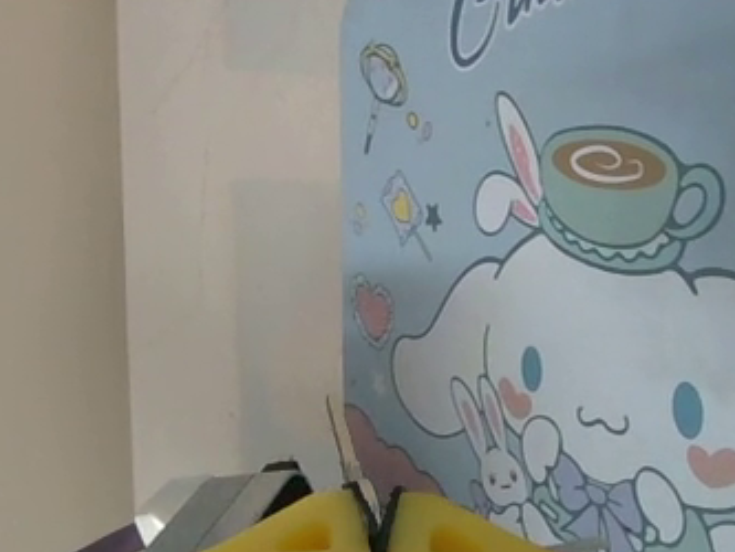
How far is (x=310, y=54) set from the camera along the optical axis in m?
0.39

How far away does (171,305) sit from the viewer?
597mm

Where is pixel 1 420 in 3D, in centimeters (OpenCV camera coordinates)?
(-30.7, 12.1, 73.2)

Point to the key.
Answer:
(338, 444)

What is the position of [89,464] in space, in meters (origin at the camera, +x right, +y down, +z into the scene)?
(-0.244, 0.165, 0.768)

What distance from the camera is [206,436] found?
54.4 cm

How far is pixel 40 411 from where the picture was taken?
748 mm

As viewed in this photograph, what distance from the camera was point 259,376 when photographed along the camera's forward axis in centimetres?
46.7

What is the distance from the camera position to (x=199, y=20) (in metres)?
0.52

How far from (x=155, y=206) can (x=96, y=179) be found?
17.6cm

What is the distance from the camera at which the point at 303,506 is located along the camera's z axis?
3.45 inches

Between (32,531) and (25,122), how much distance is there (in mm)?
349

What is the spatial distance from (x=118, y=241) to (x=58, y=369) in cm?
12.2

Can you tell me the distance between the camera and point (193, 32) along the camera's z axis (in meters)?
0.53
